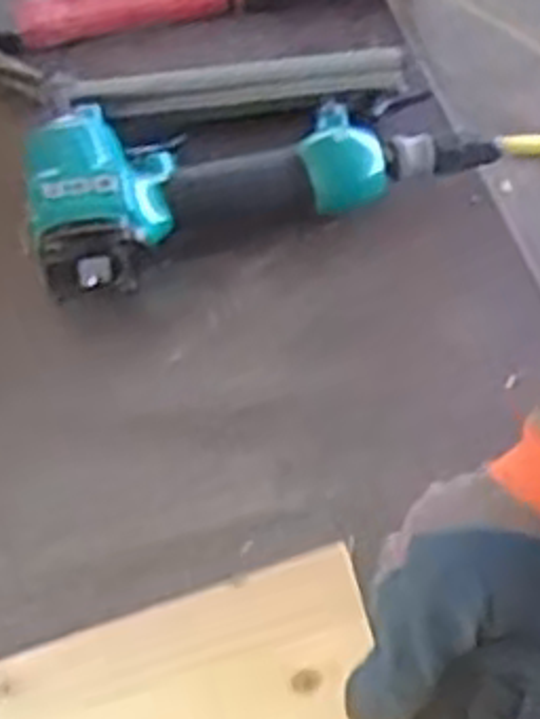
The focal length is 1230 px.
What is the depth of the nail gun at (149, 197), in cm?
69.8
